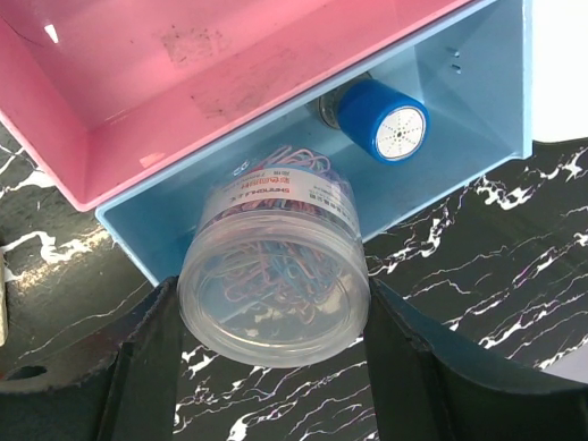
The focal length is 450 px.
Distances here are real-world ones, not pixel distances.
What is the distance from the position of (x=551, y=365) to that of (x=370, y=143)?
16.77 inches

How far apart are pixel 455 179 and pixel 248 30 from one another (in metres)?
0.115

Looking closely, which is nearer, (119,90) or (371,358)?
(371,358)

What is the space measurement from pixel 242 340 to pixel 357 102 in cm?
10.7

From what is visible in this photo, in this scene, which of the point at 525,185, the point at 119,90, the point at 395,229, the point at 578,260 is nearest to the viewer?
the point at 119,90

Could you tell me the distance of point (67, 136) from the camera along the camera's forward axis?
6.43 inches

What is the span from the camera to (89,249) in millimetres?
228

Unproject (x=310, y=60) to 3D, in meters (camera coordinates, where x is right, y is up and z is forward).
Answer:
(0.006, 0.059, 0.164)

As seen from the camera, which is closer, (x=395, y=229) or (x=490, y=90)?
(x=490, y=90)

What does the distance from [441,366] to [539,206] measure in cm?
31.0

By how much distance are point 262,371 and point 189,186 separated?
16.0cm

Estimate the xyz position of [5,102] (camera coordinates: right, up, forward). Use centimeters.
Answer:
(-8.3, 3.4, 12.4)

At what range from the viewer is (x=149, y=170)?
144 millimetres

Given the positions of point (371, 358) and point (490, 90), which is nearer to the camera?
point (371, 358)

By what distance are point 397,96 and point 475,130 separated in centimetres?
6.5

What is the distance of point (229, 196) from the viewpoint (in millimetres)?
139

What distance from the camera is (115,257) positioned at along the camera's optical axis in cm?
23.5

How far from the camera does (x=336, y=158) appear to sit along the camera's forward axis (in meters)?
0.241

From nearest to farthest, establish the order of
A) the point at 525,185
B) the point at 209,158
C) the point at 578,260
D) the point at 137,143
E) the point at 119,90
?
the point at 137,143 → the point at 119,90 → the point at 209,158 → the point at 525,185 → the point at 578,260

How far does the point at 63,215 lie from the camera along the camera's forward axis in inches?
8.43

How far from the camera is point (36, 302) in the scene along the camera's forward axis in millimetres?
231

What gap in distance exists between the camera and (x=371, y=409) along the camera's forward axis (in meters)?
0.394

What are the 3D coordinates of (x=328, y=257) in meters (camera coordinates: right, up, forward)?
(0.010, -0.011, 0.130)
